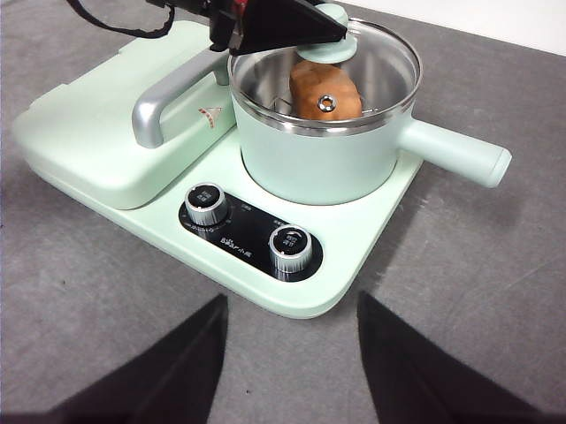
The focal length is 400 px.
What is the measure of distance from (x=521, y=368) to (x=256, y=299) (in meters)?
0.215

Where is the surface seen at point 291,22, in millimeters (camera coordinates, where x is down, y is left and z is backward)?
(-138, -1, -293)

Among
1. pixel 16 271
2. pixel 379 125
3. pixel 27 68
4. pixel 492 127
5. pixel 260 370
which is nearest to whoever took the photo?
pixel 379 125

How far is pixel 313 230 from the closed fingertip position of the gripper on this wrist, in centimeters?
21.4

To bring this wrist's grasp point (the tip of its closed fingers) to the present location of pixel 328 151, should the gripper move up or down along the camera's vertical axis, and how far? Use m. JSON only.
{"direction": "up", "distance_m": 0.074}

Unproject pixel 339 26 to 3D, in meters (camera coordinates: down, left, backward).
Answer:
(-0.136, -0.036, -0.295)

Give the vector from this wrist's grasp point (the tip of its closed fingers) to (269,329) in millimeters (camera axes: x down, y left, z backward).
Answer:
(71, 19, -216)

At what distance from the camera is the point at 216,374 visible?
0.359 feet

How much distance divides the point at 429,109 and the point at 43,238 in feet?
1.560

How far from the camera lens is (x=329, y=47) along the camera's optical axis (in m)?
0.305

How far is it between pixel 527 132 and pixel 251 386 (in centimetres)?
43.7

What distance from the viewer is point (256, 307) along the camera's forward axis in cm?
35.2

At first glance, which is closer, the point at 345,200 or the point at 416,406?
the point at 416,406

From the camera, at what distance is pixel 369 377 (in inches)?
4.24

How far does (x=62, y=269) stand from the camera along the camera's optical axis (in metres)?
0.379

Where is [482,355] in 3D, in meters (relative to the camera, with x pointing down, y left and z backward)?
(0.117, -0.155, -0.323)

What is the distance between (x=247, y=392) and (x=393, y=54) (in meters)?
0.305

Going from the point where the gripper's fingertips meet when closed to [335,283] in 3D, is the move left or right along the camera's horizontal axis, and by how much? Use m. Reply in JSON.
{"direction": "right", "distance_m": 0.034}

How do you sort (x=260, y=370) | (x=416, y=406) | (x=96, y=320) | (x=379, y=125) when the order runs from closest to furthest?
1. (x=416, y=406)
2. (x=379, y=125)
3. (x=260, y=370)
4. (x=96, y=320)

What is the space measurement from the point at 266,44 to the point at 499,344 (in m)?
0.304

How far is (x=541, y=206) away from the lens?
41.9cm

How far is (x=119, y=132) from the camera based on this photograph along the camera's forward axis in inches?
14.47

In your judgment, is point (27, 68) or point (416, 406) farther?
point (27, 68)

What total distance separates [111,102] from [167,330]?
0.228 m

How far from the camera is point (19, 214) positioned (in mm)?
424

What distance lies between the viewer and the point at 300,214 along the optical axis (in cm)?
34.8
